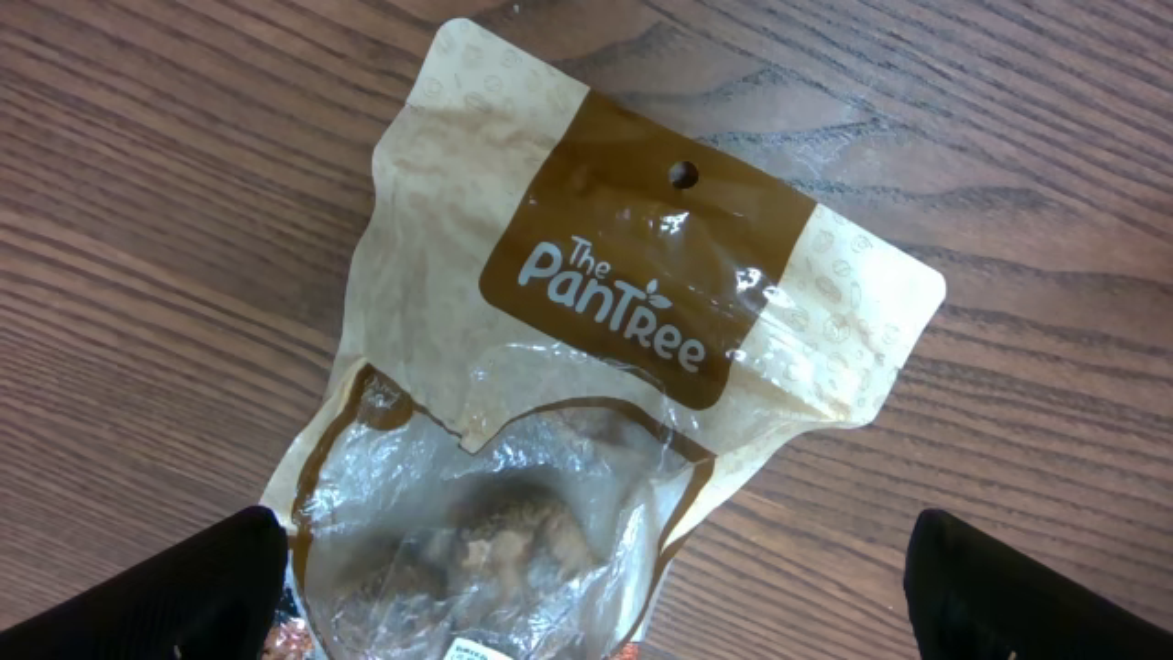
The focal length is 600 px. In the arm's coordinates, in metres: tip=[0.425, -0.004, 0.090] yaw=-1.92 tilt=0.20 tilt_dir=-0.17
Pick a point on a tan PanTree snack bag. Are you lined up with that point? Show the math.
Tan PanTree snack bag: at (625, 318)
Spot straight below the gripper: (593, 394)
Offset right in the picture ≈ 0.009 m
Offset up in the picture ≈ 0.020 m
Picture right, in the arm's axes = (cos(yaw), sin(yaw)) = (cos(-1.92), sin(-1.92)) = (-0.342, -0.940)
Picture up, in the arm's axes = (-sin(yaw), cos(yaw)) = (0.940, -0.342)
Move = offset right * picture right + offset up * picture up = 0.009 * (-0.342, -0.940) + 0.020 * (0.940, -0.342) = (0.016, -0.015) m
New position = tip + move = (0.425, -0.004) + (0.016, -0.015) = (0.441, -0.019) m
Distance to move = sqrt(0.016^2 + (-0.015)^2) = 0.022 m
Lined up (within 0.02 m)? 0.022 >= 0.02, so no
